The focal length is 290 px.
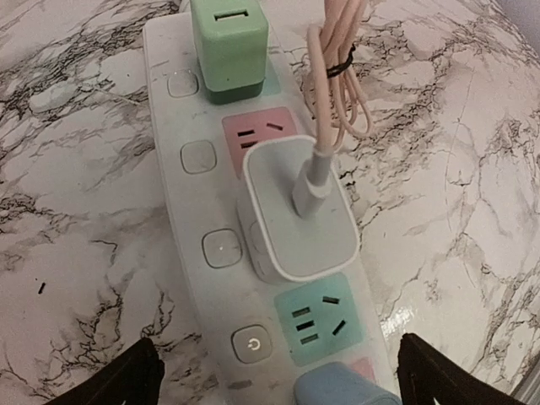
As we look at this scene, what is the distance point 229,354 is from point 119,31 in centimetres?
22.4

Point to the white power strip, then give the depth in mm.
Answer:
(170,126), 122 mm

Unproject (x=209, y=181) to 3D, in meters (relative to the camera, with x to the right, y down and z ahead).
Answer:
(-0.028, -0.011, 0.120)

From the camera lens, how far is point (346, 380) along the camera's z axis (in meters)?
0.090

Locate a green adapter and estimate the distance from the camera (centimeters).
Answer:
[229,43], 9.0 centimeters

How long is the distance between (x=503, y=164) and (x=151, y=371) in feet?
1.004

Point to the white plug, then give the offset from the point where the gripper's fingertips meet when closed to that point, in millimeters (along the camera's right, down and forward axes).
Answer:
(299, 212), offset (6, -52, -15)

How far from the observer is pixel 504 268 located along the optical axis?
18.0 centimetres

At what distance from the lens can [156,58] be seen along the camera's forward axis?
0.425 feet

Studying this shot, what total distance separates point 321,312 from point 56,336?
0.463 ft

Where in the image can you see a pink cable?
(338, 79)

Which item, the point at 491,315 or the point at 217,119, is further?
the point at 491,315

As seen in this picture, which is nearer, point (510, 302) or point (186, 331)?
point (186, 331)

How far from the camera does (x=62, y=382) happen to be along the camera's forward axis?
0.350 feet

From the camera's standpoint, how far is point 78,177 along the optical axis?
0.447ft

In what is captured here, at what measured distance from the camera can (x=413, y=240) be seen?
0.167m

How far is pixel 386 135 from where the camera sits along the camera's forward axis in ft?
0.599

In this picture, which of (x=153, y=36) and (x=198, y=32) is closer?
(x=198, y=32)

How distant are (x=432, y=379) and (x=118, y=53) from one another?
243mm

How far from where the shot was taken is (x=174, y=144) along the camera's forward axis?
0.120m

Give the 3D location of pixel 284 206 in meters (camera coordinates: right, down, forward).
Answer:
(0.003, -0.001, 0.079)
